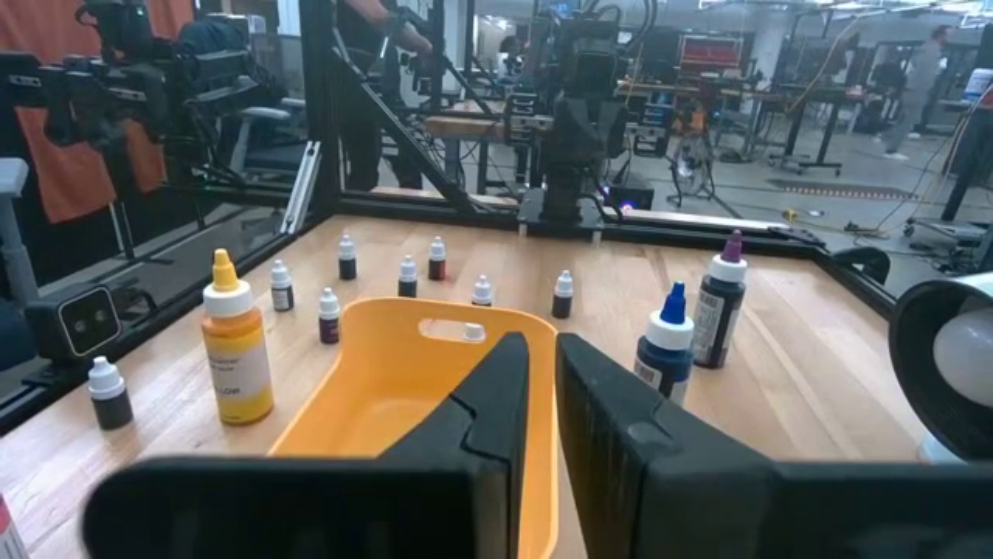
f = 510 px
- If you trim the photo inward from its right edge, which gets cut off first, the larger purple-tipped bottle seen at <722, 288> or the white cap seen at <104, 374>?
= the larger purple-tipped bottle
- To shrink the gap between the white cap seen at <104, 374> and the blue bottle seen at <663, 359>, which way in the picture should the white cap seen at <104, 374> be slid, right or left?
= right
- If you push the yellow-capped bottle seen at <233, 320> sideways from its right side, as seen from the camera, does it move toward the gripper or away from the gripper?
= away from the gripper
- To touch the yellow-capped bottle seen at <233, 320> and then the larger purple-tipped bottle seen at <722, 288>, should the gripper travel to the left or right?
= right
